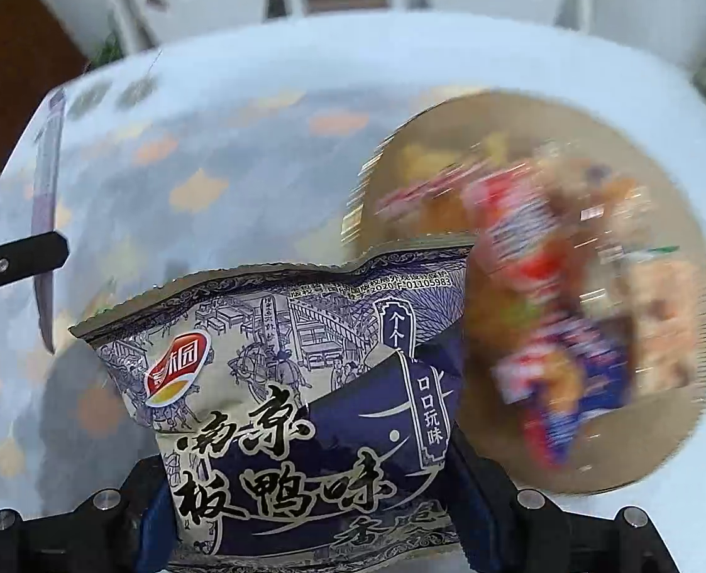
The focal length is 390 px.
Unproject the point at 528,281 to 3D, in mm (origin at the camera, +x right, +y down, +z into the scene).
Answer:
(85, -4, 174)

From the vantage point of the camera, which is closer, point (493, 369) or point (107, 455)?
point (493, 369)

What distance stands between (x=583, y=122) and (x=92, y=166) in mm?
497

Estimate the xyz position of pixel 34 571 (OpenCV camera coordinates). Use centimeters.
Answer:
(-6.9, 6.2, 4.6)

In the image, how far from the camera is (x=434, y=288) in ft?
0.33

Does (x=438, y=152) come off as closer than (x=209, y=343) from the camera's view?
No

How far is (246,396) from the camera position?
0.09 meters

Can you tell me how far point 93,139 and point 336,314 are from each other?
493 mm

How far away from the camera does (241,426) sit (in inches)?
3.28

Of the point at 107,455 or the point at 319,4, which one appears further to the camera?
the point at 319,4

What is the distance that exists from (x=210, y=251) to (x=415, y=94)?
0.833ft

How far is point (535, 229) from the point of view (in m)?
0.18

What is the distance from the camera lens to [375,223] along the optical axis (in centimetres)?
22.9

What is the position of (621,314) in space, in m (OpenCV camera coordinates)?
(0.151, 0.012, 0.179)

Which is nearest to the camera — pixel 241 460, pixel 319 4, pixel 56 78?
pixel 241 460

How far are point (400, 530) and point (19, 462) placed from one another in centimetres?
37.4

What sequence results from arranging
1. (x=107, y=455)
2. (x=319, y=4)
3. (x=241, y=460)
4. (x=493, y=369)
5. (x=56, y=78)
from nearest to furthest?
(x=241, y=460) → (x=493, y=369) → (x=107, y=455) → (x=319, y=4) → (x=56, y=78)

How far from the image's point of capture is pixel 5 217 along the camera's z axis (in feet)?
1.19

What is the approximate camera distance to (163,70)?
1.469 ft

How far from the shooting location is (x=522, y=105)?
0.835 feet

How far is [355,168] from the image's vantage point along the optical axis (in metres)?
0.32

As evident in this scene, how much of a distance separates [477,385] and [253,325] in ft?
0.50

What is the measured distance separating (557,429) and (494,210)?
0.12 metres
